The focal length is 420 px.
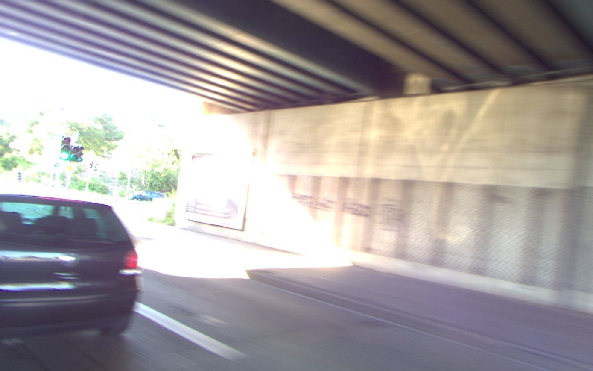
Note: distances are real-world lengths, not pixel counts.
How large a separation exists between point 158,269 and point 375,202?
19.2 ft

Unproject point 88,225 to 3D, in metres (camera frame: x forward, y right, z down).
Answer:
(3.81, -1.82, 0.34)

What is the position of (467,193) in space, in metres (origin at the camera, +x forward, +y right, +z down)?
(9.78, 4.05, 0.19)

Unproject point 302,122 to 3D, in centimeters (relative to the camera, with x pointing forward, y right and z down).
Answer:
(1390, 20, -195)

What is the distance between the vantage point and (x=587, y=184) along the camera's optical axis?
815 cm

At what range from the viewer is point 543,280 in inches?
331

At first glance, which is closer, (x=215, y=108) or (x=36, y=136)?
(x=215, y=108)

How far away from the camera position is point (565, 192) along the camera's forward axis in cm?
836

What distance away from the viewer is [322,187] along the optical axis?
1293 cm

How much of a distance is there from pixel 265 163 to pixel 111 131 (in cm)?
7301

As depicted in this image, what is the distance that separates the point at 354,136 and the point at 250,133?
4.78 meters

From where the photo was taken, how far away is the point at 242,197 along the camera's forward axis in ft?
50.4

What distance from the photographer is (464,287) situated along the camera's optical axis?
952 centimetres

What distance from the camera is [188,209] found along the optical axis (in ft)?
58.3

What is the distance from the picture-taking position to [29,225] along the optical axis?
3.44 meters

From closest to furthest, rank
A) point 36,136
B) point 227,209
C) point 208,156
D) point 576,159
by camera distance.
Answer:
point 576,159, point 227,209, point 208,156, point 36,136

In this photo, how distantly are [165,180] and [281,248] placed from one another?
52374 millimetres

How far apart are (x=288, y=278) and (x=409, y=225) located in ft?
12.4

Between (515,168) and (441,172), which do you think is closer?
(515,168)

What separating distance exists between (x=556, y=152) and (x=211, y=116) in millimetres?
13555

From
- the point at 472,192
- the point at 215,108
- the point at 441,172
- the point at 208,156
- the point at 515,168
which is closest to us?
the point at 515,168

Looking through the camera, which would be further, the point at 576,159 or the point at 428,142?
the point at 428,142

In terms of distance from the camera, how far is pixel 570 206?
8268 millimetres
